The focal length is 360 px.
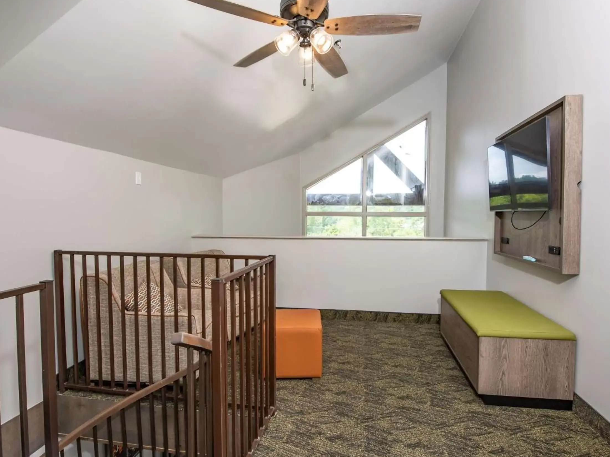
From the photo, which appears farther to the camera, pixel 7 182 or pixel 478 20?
pixel 478 20

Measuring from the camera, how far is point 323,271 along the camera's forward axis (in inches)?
168

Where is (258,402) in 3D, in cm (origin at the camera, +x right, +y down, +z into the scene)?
(-27, 103, 212)

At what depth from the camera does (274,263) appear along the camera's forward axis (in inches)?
86.1

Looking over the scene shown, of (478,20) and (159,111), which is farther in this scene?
(478,20)

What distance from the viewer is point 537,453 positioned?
1.88 m

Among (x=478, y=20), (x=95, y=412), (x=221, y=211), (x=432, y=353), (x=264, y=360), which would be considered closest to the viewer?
(x=264, y=360)

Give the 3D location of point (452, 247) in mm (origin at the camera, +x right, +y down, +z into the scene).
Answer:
(1651, 212, 4005)

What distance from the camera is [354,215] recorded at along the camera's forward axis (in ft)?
20.6

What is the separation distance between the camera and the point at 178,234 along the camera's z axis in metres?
4.32

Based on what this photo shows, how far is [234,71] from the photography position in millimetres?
2936

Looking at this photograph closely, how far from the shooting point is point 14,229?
232cm

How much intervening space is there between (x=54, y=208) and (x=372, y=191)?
469cm

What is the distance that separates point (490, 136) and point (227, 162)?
10.7 ft

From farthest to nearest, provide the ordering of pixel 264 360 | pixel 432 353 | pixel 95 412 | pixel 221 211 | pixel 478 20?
pixel 221 211
pixel 478 20
pixel 432 353
pixel 95 412
pixel 264 360

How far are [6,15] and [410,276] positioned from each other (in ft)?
12.8

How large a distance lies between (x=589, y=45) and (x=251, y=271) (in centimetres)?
235

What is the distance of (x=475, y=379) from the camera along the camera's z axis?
242cm

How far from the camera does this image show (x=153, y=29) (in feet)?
6.99

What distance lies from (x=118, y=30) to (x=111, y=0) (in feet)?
0.63

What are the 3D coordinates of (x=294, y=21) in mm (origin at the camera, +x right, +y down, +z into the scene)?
(-57, -1153, 2007)

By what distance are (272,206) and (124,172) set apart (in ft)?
9.94

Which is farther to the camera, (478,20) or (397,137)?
(397,137)
